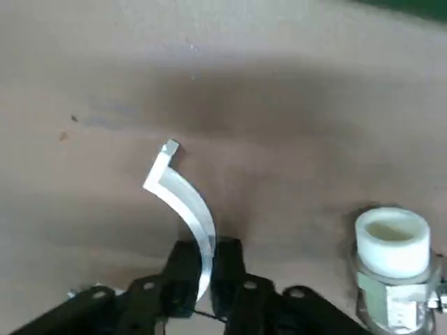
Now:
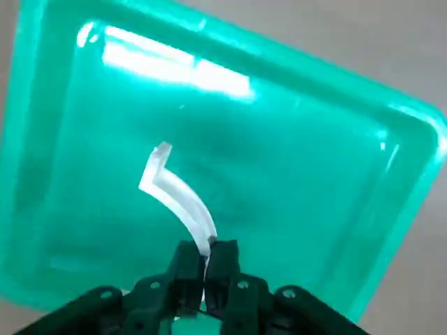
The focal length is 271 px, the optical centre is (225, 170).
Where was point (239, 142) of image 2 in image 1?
out of view
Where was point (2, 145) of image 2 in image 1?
out of view
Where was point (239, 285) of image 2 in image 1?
on the gripper
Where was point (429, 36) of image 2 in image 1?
out of view
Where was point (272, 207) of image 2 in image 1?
out of view
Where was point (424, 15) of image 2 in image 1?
out of view
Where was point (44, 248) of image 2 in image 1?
out of view
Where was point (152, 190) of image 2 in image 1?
moved
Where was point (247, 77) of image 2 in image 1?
out of view
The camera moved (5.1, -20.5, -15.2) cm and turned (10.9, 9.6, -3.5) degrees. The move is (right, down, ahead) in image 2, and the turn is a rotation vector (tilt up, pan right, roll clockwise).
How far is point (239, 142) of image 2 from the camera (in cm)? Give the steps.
In image 1: out of view, so can't triangulate
Depth by eye ≈ 23.4 cm
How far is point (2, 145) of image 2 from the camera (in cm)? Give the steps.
In image 1: out of view, so can't triangulate
Depth by eye ≈ 19.6 cm
